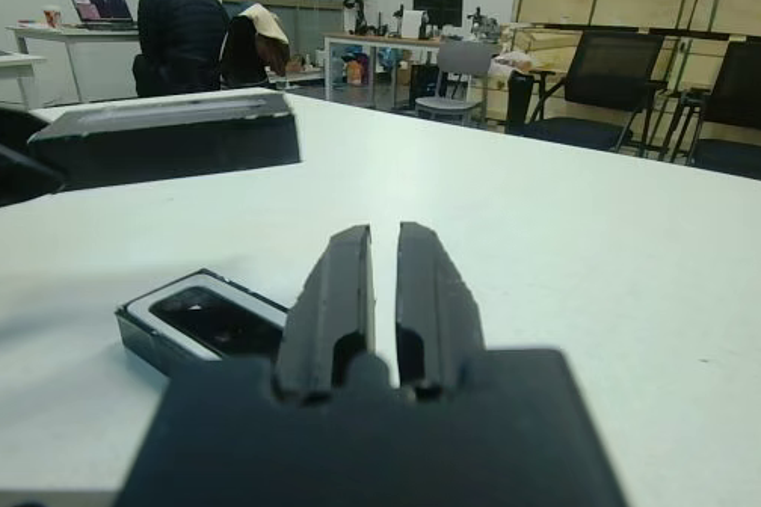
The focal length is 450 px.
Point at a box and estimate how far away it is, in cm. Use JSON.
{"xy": [150, 328], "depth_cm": 19.6}
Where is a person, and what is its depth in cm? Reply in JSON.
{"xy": [178, 18], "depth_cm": 211.9}
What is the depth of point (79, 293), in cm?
25.5
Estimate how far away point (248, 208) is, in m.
0.374
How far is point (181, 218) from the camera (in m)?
0.352
